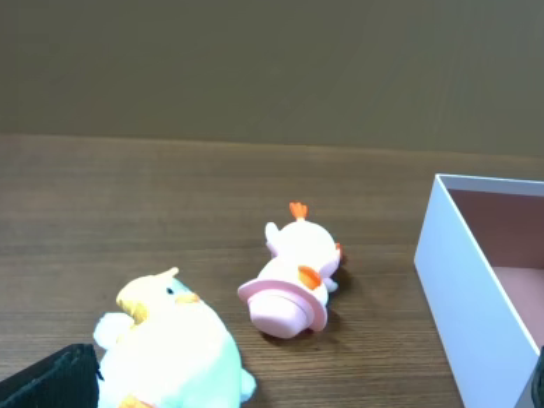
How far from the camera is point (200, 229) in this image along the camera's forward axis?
0.441 meters

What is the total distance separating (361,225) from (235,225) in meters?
0.127

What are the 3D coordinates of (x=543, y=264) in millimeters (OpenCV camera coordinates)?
(253, 57, 397)

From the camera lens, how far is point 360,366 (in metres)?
0.305

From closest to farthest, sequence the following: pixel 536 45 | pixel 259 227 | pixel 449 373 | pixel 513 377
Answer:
pixel 513 377, pixel 449 373, pixel 259 227, pixel 536 45

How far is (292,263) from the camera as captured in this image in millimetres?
323

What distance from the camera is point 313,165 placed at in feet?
1.889

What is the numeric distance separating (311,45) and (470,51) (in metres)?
0.209

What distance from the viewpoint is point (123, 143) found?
60.6 centimetres

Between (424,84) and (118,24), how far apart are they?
38.8cm

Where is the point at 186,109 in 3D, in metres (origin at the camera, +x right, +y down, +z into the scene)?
(-0.109, -0.123, 0.605)

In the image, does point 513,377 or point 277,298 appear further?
point 277,298

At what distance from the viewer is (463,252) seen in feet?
0.962

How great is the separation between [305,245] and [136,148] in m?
0.332

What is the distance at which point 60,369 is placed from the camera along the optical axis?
86 millimetres

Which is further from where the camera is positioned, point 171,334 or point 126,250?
point 126,250

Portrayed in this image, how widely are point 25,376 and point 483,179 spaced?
354 mm

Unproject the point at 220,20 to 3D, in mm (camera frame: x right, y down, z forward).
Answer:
(-60, -219, 550)

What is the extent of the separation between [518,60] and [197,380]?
576mm

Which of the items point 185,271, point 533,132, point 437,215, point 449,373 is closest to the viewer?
point 449,373

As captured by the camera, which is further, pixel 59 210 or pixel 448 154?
pixel 448 154

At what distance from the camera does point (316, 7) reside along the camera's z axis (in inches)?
21.30

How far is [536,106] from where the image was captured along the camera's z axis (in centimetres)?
60.5
